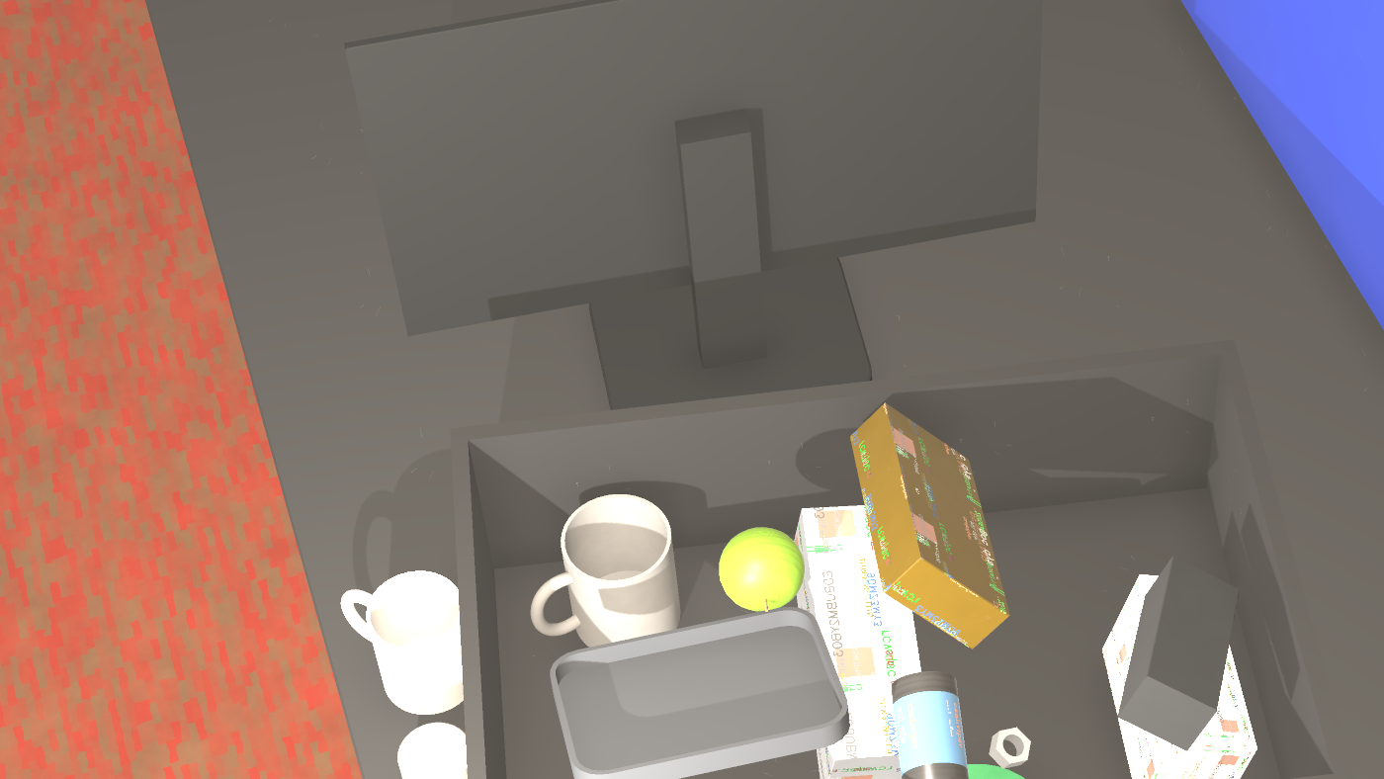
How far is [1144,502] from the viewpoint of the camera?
236.9 centimetres

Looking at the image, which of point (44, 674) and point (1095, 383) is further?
point (44, 674)

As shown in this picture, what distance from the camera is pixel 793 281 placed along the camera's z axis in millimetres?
2533

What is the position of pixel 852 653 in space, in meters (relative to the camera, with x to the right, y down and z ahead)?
(0.117, 0.192, 2.156)

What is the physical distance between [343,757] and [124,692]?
0.267m

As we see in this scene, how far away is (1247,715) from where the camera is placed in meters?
2.118

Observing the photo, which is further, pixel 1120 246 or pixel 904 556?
pixel 1120 246

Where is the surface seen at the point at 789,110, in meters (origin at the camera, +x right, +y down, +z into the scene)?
(0.076, -0.217, 2.301)

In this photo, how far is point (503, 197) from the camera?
231.6 centimetres

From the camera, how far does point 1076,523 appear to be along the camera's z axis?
2.360 metres

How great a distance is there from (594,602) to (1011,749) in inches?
13.16

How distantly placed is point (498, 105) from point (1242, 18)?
28.61 inches

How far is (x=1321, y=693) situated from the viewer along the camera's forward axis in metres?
2.048

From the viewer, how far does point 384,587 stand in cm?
226.2

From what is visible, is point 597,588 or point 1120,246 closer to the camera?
point 597,588

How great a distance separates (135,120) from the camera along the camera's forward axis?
3816 millimetres

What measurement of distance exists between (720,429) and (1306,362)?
526 mm
